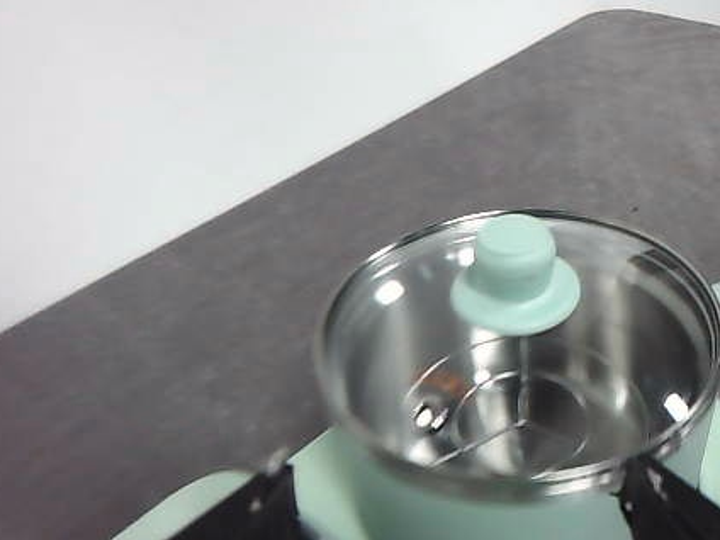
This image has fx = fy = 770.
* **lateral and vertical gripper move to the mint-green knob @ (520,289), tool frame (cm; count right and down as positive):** 2.0, 2.4
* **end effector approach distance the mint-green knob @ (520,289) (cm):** 15.7
